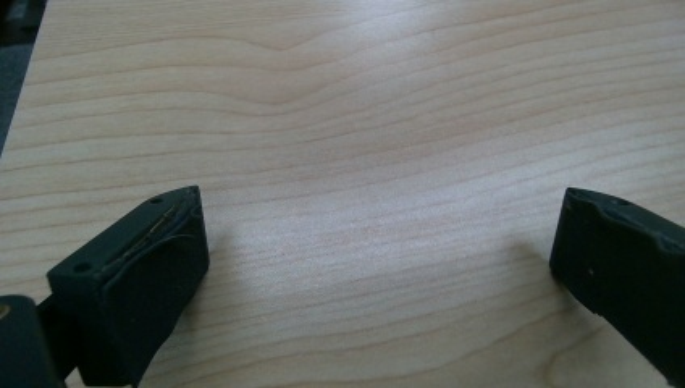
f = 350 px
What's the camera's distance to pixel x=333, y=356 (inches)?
3.4 in
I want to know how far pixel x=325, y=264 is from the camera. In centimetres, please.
9.7 cm
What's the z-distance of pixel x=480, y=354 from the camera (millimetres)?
87 mm
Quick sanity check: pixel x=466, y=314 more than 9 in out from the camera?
no
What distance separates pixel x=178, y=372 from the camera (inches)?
3.4 in
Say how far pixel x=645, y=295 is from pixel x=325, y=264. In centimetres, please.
6.9 cm
